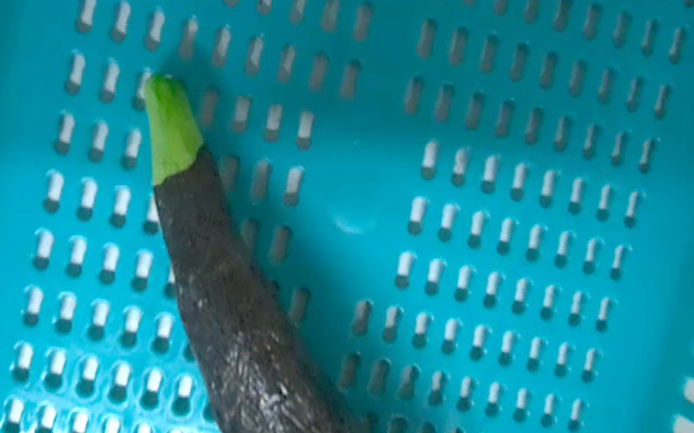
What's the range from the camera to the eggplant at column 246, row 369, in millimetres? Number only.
141
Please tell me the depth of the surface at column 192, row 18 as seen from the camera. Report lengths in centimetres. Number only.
14.7
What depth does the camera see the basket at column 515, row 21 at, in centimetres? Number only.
16.3
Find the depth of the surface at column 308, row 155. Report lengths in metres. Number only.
0.160
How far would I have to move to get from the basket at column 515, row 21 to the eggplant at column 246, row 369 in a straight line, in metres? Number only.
0.113
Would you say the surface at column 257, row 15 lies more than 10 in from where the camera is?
nope
